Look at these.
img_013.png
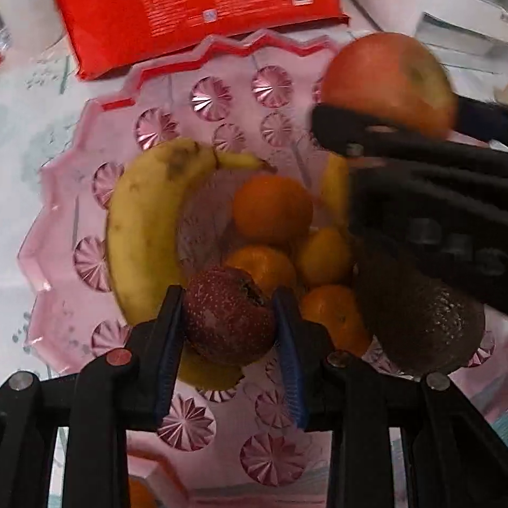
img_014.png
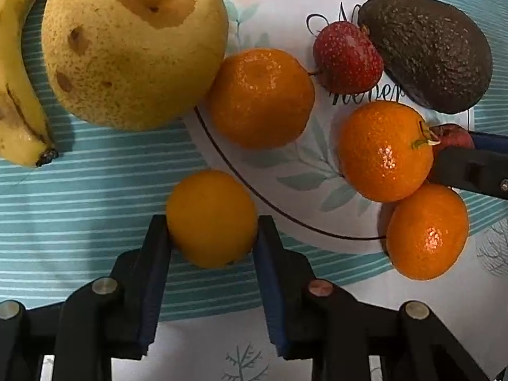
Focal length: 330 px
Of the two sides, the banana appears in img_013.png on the left.
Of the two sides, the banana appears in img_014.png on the left.
